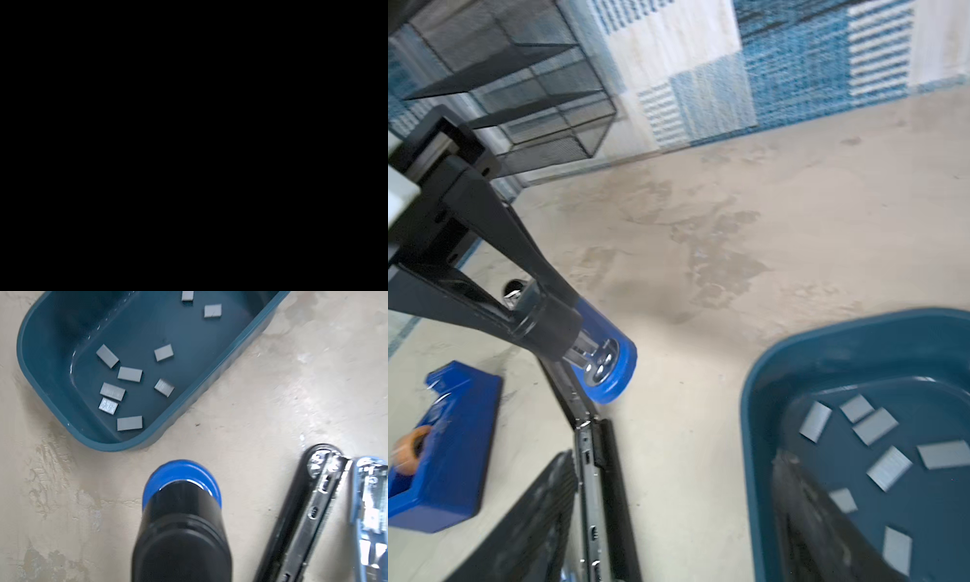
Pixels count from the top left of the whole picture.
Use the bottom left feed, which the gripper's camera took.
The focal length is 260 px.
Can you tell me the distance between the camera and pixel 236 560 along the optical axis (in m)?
0.24

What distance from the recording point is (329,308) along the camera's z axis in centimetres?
28.3

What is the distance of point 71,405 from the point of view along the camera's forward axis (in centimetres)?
25.4

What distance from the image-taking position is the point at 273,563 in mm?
222

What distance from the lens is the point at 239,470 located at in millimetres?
257

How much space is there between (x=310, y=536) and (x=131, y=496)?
16.4 centimetres

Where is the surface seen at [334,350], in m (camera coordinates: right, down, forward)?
(0.137, -0.078, 0.273)

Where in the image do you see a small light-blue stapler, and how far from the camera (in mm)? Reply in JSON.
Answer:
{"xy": [374, 530], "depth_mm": 221}

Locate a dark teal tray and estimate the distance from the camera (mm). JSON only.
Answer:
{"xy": [43, 323], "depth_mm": 248}

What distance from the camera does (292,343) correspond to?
279 mm

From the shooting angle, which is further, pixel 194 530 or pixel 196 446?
pixel 196 446

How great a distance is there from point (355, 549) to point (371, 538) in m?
0.02

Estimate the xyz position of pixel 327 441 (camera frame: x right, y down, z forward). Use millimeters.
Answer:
(124, 5, 256)

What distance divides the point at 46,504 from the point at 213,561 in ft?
0.85

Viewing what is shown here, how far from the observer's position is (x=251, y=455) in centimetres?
25.8

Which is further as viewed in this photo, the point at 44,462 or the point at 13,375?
the point at 13,375

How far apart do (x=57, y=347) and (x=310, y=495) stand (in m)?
0.28

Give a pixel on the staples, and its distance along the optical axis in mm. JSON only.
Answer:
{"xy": [129, 374], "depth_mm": 278}

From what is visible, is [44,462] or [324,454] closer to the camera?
[324,454]

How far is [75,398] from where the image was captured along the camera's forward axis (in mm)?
274
